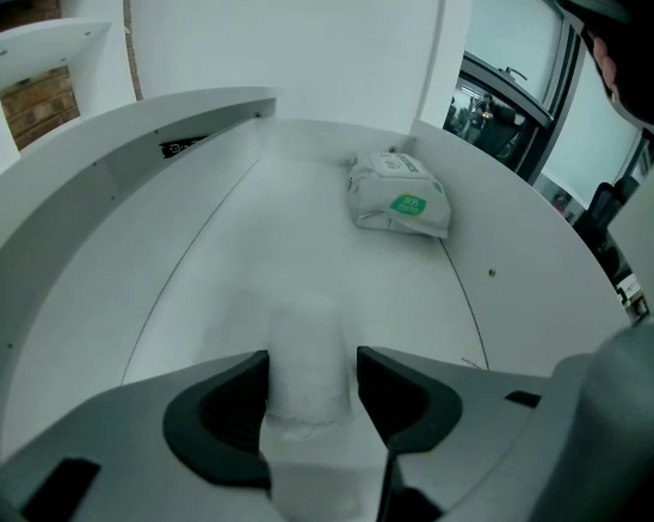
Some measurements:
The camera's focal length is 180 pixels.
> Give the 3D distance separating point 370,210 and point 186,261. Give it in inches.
8.0 inches
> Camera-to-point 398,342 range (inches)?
5.2 inches
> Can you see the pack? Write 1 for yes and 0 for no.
1
